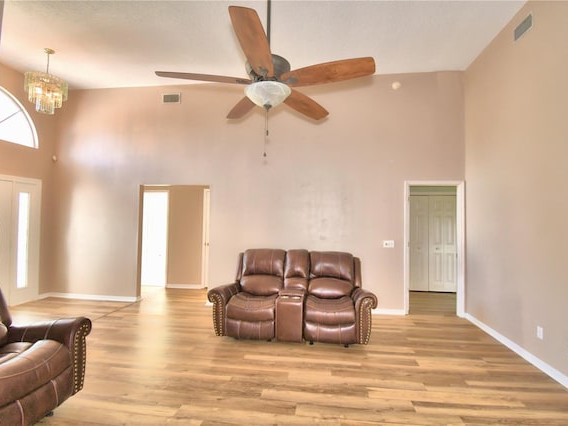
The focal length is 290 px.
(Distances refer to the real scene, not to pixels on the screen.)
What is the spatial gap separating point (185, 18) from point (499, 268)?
477 cm

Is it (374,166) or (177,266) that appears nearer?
(374,166)

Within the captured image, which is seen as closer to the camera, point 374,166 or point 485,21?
point 485,21

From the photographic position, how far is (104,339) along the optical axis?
136 inches

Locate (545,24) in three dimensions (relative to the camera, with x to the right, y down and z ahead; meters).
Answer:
(2.54, -1.83, 2.74)

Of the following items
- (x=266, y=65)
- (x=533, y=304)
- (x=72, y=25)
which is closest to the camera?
(x=266, y=65)

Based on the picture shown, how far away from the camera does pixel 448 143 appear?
174 inches

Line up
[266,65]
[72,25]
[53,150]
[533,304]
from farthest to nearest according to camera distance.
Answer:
[53,150]
[72,25]
[533,304]
[266,65]

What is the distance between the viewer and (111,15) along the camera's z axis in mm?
3373

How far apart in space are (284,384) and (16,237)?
508cm

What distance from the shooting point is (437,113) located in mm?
4452

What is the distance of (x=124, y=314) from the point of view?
4403mm

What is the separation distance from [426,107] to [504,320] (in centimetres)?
315

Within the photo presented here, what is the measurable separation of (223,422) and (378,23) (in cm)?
416

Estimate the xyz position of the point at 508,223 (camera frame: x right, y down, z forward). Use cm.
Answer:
(262, 12, 329)

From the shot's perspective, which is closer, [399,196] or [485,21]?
[485,21]

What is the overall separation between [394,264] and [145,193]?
5341 millimetres

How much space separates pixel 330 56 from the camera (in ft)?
13.1

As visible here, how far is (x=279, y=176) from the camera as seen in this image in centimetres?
477

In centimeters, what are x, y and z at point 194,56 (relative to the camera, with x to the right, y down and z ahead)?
(-126, -221, 412)

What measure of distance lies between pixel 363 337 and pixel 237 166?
3209mm

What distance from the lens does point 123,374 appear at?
2652 millimetres

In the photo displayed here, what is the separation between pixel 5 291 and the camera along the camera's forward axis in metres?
4.65
